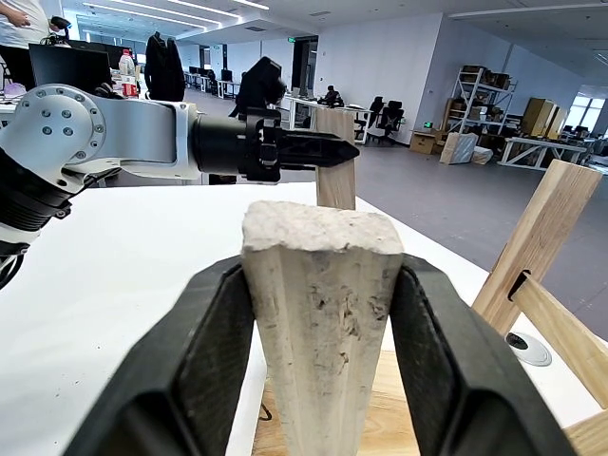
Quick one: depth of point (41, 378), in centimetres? 27.3 centimetres
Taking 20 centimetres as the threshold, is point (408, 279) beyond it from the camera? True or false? false
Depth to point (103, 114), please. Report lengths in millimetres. 208 millimetres
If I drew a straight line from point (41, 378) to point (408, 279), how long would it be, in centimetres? 36.7 centimetres
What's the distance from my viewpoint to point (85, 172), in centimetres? 23.0 centimetres
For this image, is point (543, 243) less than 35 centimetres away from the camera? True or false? true
